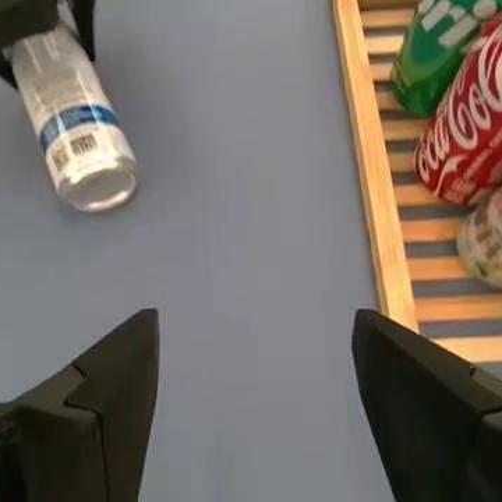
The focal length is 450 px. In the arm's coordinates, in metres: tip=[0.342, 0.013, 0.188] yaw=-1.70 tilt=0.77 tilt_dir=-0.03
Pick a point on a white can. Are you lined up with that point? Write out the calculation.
White can: at (91, 159)
Spot straight below the gripper: (263, 403)
Error right in the image: about -0.102 m
Error up in the image: about 0.140 m
Image right, in the arm's axes = (cos(yaw), sin(yaw)) = (cos(-1.70), sin(-1.70)) = (-0.129, -0.992)
Image up, in the arm's axes = (-sin(yaw), cos(yaw)) = (0.992, -0.129)
Move = error right * image right + error up * image up = -0.102 * (-0.129, -0.992) + 0.140 * (0.992, -0.129) = (0.152, 0.083) m
New position = tip + move = (0.342, 0.013) + (0.152, 0.083) = (0.494, 0.096) m
Distance to move = sqrt(0.152^2 + 0.083^2) = 0.173 m
Lined up (within 0.02 m)? 0.173 >= 0.02, so no
